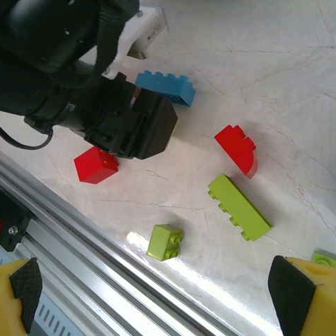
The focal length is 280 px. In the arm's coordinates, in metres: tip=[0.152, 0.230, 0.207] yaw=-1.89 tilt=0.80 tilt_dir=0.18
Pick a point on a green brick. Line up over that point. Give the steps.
Green brick: pixel (239, 207)
Going straight down, the gripper lands at: (244, 244)
Gap right in the picture ≈ 0.003 m
Gap up in the picture ≈ 0.033 m
Picture right, in the arm's axes = (cos(yaw), sin(yaw)) = (cos(-1.89), sin(-1.89)) = (-0.314, -0.949)
Picture up, in the arm's axes = (-sin(yaw), cos(yaw)) = (0.949, -0.314)
Move = gap right * picture right + gap up * picture up = 0.003 * (-0.314, -0.949) + 0.033 * (0.949, -0.314) = (0.030, -0.013) m
New position = tip + move = (0.152, 0.230) + (0.030, -0.013) = (0.182, 0.217) m
Distance to move = sqrt(0.030^2 + (-0.013)^2) = 0.033 m
Lined up to begin with (within 0.02 m)? 0.033 >= 0.02, so no
